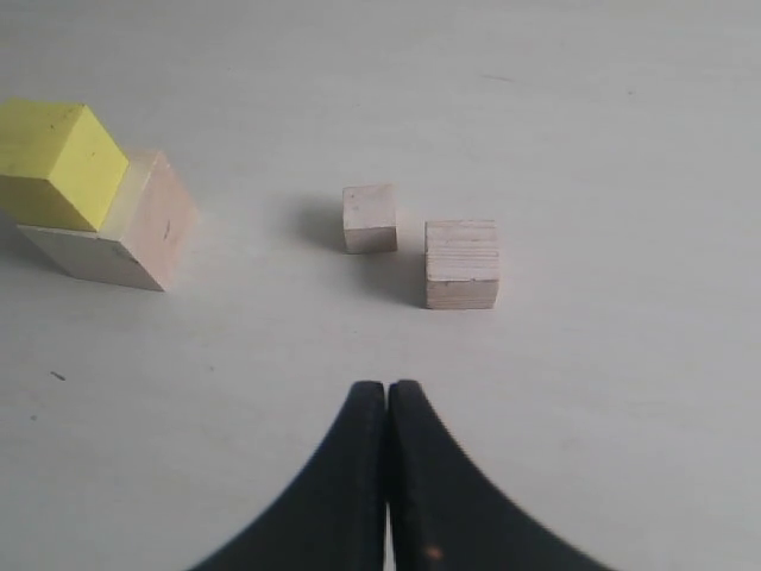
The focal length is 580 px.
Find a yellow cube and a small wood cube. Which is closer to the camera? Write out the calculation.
Yellow cube: at (62, 163), depth ≈ 36.4 cm
Small wood cube: at (460, 246), depth ≈ 41.0 cm
Depths: 36.4 < 41.0
Closer: yellow cube
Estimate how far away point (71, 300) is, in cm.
47.3
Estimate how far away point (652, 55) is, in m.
0.548
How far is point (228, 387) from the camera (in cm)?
42.9
